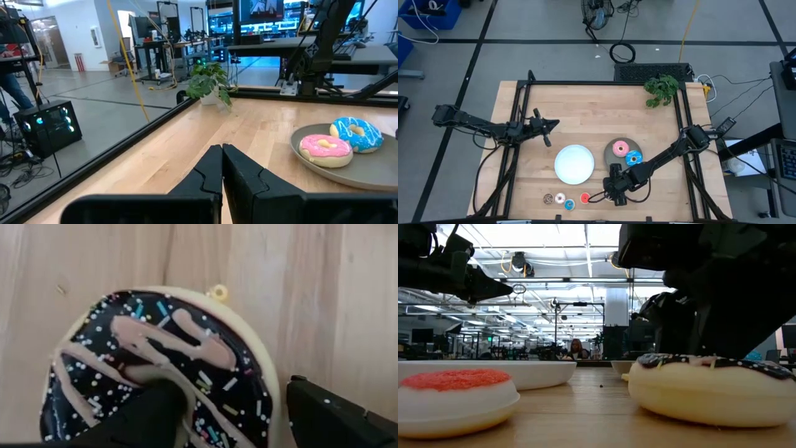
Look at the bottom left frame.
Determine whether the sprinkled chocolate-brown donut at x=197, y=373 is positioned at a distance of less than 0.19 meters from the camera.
Yes.

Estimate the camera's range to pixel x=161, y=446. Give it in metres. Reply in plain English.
It's about 0.079 meters away.

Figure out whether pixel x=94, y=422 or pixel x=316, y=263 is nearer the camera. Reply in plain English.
Pixel x=94, y=422 sits closer.

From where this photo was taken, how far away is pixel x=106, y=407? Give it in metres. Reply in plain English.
I'd estimate 0.088 meters.

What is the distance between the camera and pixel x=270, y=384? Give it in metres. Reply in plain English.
I'd say 0.088 meters.

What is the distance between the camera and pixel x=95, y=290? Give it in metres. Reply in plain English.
The depth is 0.119 meters.

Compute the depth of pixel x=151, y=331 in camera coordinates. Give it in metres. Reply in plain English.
0.087 meters or so.

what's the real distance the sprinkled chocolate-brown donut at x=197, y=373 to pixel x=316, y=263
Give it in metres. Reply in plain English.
About 0.069 meters.

